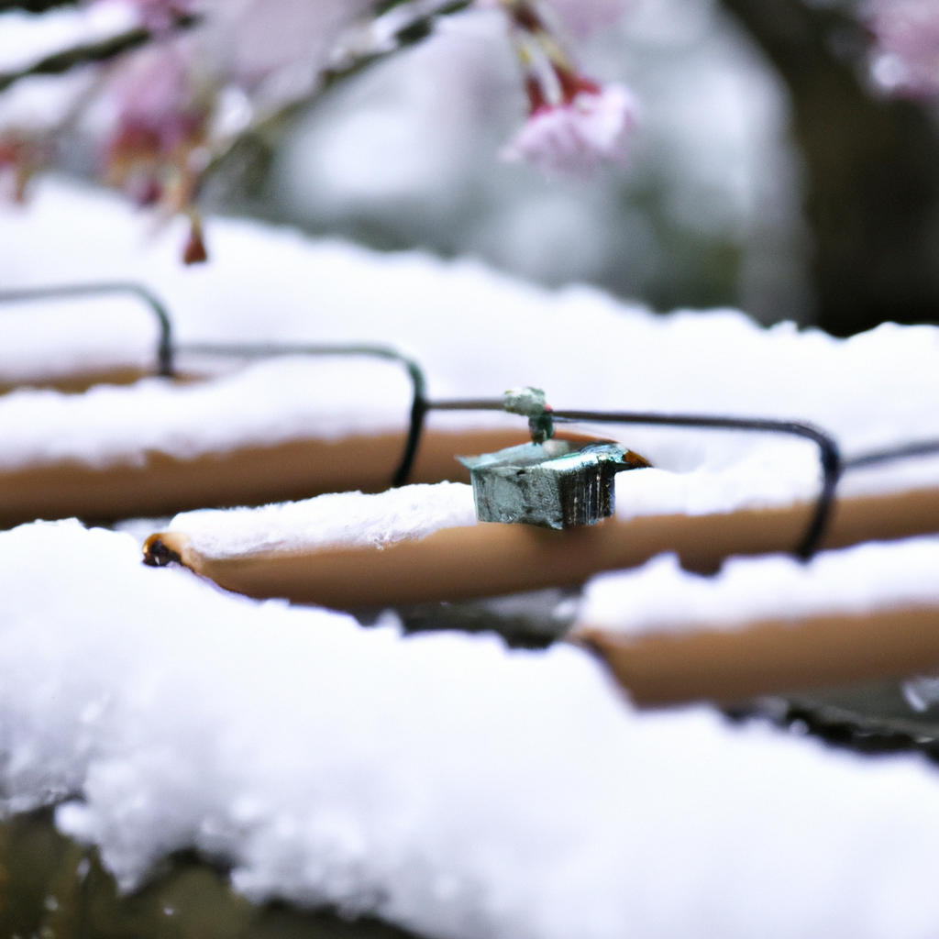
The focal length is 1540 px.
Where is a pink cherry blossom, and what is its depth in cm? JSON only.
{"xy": [578, 132], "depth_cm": 37.4}
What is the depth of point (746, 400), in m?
0.340
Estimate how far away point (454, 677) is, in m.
0.253
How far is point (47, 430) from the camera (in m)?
0.316
